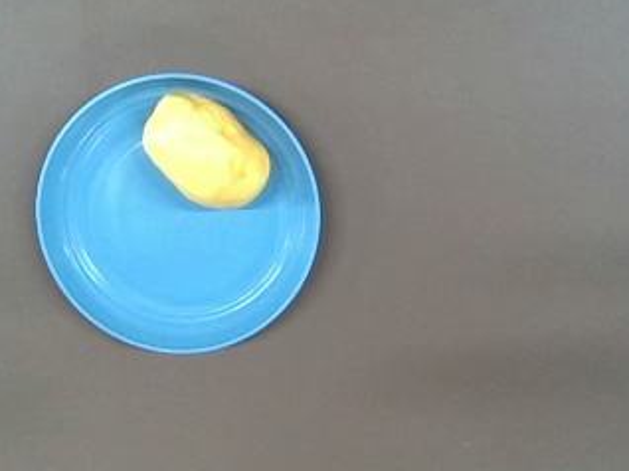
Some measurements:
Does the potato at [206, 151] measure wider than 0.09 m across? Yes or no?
no
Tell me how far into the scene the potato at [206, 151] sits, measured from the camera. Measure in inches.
19.7 in
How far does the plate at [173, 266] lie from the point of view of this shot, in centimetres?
56.3 cm
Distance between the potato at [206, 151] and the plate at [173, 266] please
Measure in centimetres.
10.3 cm
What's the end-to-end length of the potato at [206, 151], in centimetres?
8.8 cm
